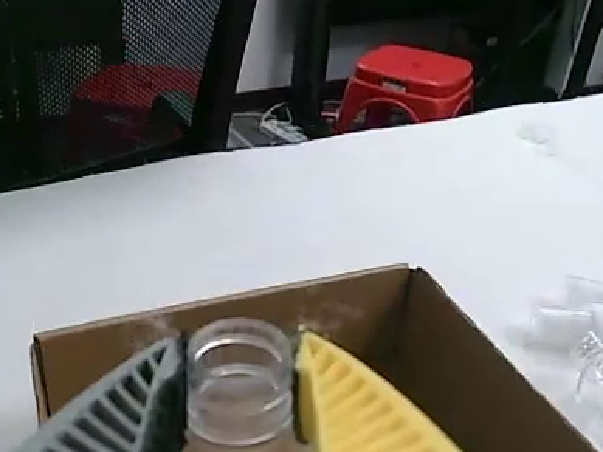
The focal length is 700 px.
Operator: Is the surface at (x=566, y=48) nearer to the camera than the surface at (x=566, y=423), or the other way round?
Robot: surface at (x=566, y=423)
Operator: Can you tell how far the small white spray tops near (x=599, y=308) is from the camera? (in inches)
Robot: 15
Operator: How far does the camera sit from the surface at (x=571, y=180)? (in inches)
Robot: 21
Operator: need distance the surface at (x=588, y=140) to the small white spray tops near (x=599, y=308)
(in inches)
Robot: 10
